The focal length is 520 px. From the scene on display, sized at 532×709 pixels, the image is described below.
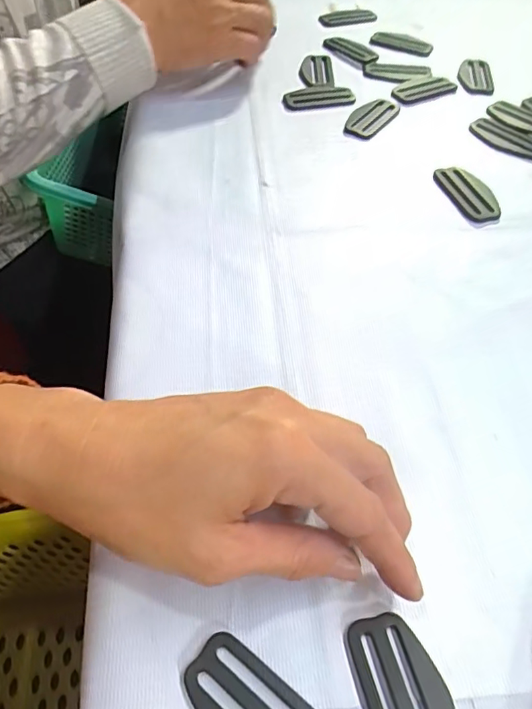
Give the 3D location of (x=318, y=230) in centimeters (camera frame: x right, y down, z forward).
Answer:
(3.4, -8.1, 33.6)

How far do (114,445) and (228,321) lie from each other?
13.9cm

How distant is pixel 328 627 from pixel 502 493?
0.10 m

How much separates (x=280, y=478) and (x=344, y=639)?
0.265 feet

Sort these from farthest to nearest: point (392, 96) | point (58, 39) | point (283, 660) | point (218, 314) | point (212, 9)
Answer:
point (392, 96) > point (212, 9) > point (58, 39) > point (218, 314) > point (283, 660)

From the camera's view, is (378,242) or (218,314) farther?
(378,242)

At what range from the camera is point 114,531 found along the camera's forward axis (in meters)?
0.16

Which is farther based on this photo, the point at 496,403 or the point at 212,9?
the point at 212,9

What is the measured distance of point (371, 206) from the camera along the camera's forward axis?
35.3cm

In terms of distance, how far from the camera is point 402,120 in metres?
0.43

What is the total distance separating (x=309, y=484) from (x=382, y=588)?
73 mm

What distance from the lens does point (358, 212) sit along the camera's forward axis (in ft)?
1.15

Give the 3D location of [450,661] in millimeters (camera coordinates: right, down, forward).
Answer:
(68, 112, 189)

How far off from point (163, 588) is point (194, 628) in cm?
1.9

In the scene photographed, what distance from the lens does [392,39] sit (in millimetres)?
527

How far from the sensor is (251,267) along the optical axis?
1.042 feet

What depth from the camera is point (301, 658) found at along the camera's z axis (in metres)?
0.19

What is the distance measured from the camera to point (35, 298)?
524 mm

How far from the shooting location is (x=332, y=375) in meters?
0.27

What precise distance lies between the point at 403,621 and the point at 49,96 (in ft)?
1.25

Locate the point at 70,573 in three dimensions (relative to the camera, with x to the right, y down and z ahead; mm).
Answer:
(-119, 133, 313)

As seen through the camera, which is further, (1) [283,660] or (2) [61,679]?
(2) [61,679]

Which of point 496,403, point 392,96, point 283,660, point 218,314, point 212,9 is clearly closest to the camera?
point 283,660
